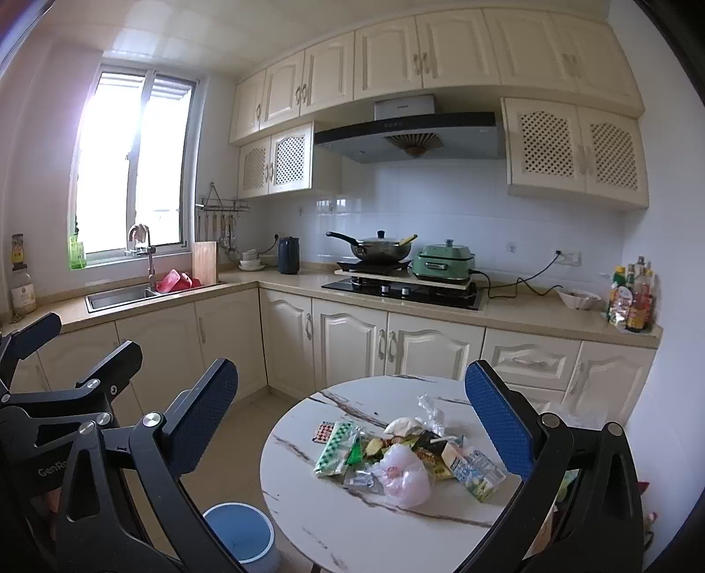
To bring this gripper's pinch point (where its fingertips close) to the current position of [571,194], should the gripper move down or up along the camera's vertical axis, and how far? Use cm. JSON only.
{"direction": "up", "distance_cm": 42.5}

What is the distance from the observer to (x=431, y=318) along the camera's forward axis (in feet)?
3.29

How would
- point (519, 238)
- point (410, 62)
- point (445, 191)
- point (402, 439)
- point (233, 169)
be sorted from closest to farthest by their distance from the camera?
point (402, 439) → point (410, 62) → point (519, 238) → point (445, 191) → point (233, 169)

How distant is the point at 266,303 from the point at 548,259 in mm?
1584

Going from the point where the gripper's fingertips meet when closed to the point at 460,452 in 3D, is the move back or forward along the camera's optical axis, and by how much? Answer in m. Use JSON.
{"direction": "forward", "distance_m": 0.213}

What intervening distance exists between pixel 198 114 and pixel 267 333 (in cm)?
165.5

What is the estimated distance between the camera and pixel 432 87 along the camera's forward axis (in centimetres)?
94.4

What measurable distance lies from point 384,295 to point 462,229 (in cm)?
63.0

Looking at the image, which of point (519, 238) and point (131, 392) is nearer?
point (131, 392)

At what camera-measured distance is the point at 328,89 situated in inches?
47.90

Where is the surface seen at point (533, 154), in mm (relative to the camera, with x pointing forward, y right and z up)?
(866, 783, 545)

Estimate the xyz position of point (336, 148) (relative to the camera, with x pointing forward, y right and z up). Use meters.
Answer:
(1.346, -0.070, 0.721)

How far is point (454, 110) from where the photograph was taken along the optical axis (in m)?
1.12

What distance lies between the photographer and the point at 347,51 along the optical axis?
110.7cm

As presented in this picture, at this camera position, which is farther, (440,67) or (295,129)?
(295,129)

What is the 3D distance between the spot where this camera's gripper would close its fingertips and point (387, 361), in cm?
106.1

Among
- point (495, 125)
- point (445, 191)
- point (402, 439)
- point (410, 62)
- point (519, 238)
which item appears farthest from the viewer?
point (445, 191)

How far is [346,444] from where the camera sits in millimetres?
423

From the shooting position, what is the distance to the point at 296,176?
1576 mm

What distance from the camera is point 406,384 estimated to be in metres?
0.64

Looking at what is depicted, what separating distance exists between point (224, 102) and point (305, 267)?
4.858ft

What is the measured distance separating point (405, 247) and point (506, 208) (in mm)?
618

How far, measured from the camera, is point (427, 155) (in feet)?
4.44

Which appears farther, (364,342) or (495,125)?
(364,342)

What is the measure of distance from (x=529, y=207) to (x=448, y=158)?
534 mm

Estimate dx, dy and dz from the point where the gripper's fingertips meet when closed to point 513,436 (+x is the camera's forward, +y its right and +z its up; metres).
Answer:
(-0.059, 0.055, -0.017)

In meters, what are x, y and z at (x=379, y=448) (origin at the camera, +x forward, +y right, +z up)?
(0.409, 0.053, -0.290)
